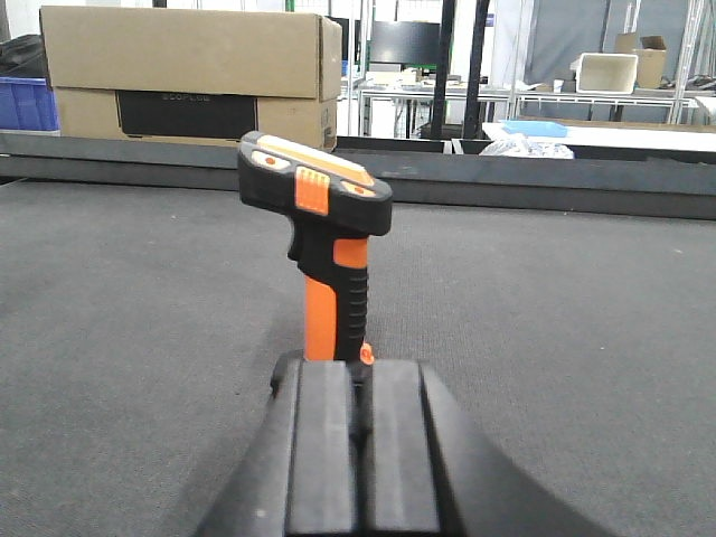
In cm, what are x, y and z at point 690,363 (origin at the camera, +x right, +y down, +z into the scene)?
(27.4, 9.2, 46.0)

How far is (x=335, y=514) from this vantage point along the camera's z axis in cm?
7.4

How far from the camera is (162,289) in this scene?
57.9 cm

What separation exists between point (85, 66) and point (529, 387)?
2.953ft

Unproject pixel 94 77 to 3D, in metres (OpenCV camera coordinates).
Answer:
(-0.451, -0.298, 0.959)

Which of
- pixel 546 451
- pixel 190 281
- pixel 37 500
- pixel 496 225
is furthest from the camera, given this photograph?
pixel 496 225

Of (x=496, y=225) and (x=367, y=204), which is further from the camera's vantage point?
(x=496, y=225)

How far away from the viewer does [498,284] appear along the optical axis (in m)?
0.614

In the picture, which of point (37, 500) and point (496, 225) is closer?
point (37, 500)

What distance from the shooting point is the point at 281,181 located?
13.06 inches

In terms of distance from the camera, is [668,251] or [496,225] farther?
[496,225]

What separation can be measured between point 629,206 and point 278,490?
932 mm

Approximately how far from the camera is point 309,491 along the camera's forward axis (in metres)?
0.077

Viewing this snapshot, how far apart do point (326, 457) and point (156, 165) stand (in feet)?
3.225

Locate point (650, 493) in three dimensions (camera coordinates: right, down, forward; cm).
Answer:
(16.9, 14.0, 32.2)

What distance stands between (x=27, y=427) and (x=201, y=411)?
0.109 metres

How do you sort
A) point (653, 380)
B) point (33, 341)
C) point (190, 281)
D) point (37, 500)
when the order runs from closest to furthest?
point (37, 500)
point (653, 380)
point (33, 341)
point (190, 281)

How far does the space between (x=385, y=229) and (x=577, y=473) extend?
0.188 metres

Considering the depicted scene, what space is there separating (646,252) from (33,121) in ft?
5.529

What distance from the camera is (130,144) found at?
3.189ft

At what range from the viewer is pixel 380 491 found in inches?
3.05

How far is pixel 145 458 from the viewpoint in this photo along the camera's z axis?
0.341m

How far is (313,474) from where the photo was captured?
80 mm
